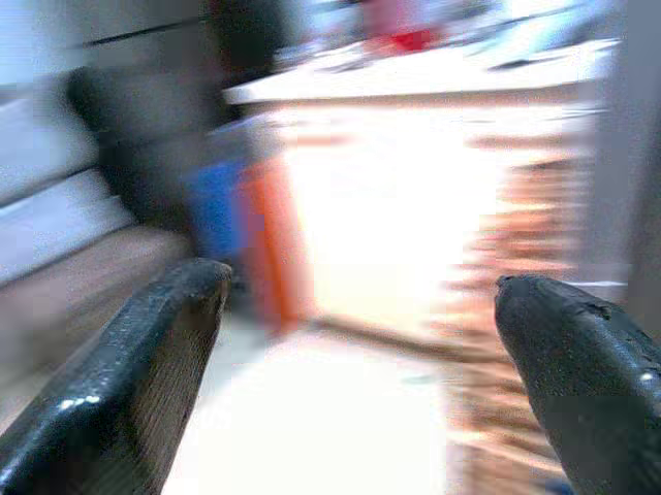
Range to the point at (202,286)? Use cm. 8.3cm
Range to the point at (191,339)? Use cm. 7.9cm
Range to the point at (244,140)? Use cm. 102.5cm
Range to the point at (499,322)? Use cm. 10.2cm
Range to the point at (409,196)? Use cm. 91.5cm
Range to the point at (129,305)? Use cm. 7.3cm
